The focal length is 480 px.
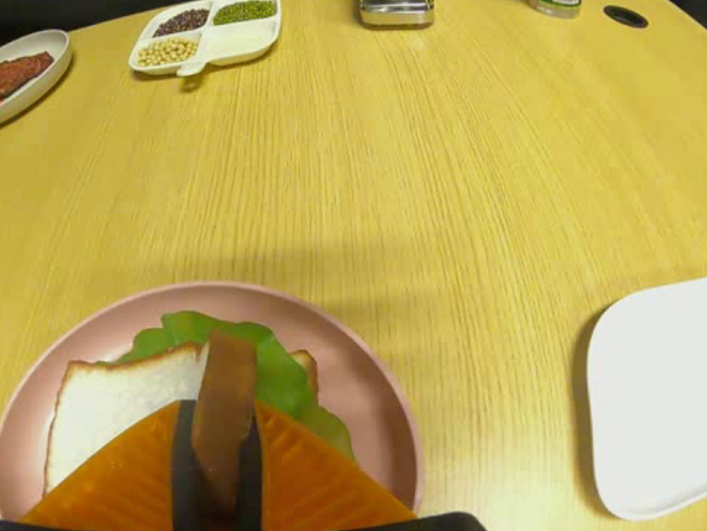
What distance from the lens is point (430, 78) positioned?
364 mm

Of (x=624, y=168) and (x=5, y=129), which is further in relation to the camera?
(x=5, y=129)

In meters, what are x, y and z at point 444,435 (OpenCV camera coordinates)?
(0.047, 0.091, 0.213)

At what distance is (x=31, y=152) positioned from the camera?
1.095ft

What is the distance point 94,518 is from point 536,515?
0.196 metres

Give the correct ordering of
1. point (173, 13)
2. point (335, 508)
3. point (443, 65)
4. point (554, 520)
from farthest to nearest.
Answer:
point (173, 13)
point (443, 65)
point (554, 520)
point (335, 508)

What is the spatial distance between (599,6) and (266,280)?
0.544 meters

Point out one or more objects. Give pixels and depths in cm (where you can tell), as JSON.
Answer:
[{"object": "white tray", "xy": [679, 392]}, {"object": "oval dish", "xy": [3, 81], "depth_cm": 38.3}, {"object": "leafy greens", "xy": [270, 362]}, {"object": "wooden table", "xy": [446, 160], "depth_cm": 31.1}, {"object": "pink plate", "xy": [29, 423], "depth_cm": 17.6}]

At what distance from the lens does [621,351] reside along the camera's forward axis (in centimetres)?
22.6

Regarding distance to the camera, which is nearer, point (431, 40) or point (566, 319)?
point (566, 319)

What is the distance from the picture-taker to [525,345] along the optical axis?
23.7 centimetres

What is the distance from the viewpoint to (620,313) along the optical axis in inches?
9.27

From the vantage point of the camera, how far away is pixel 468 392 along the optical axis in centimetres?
22.4

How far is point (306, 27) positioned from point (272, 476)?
17.99 inches

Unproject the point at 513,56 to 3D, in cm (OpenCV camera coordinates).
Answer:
(15.7, -20.5, 38.0)

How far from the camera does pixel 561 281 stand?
0.842 ft

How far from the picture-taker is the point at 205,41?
15.30 inches

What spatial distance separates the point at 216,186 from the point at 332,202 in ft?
0.260
